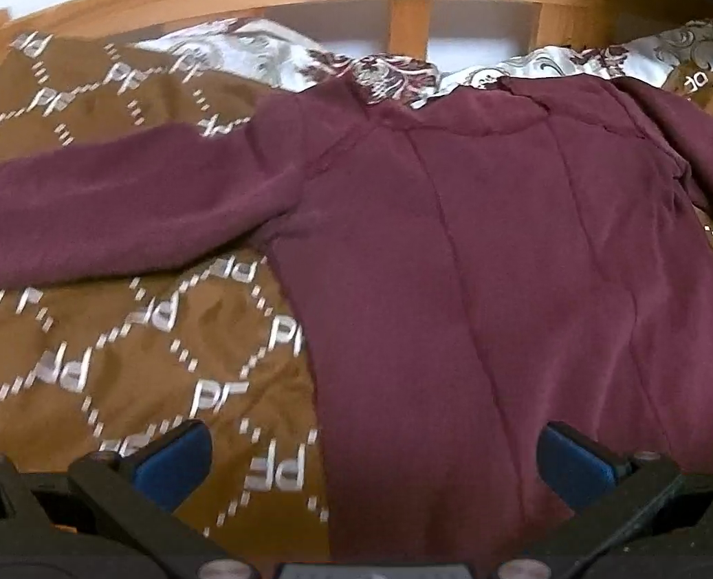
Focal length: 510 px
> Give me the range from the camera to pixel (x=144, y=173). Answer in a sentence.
Pixel (x=144, y=173) appears at a camera distance of 13.6 in.
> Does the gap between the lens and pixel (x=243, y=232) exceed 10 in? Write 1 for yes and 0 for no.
1
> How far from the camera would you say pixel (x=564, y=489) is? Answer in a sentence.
The distance between the camera and pixel (x=564, y=489) comes out to 4.5 in.
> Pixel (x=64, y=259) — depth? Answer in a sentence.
From the lens, pixel (x=64, y=259) is about 11.4 in away.
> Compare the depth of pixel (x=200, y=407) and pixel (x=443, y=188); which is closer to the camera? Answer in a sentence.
The nearer to the camera, of pixel (x=200, y=407) and pixel (x=443, y=188), is pixel (x=200, y=407).
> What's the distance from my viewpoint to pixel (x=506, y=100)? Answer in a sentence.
Relative to the camera, pixel (x=506, y=100) sits at a depth of 18.0 in.
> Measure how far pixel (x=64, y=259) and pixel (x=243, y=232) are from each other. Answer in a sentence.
Pixel (x=64, y=259) and pixel (x=243, y=232) are 5.1 in apart.
